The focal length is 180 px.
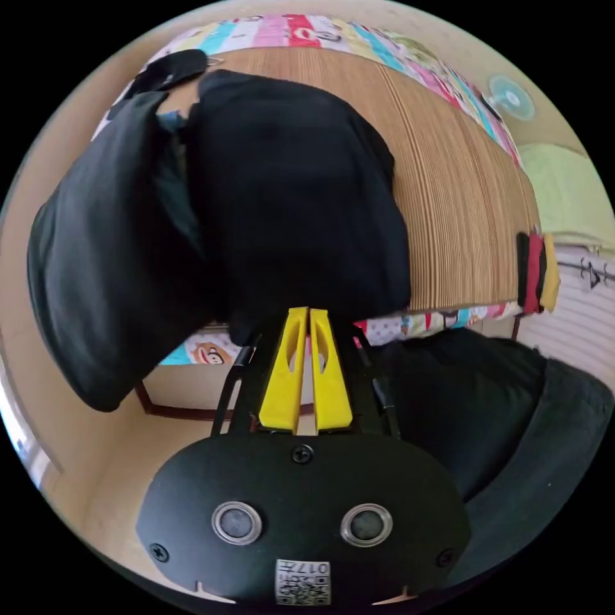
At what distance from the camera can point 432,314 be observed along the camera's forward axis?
0.468m

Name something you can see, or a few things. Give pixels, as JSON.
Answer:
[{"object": "fan", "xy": [510, 98]}, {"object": "black long pants", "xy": [287, 193]}, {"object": "patterned sheet", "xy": [287, 29]}]

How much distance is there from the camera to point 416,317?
460mm

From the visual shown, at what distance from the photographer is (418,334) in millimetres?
485

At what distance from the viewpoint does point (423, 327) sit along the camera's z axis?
0.474 m
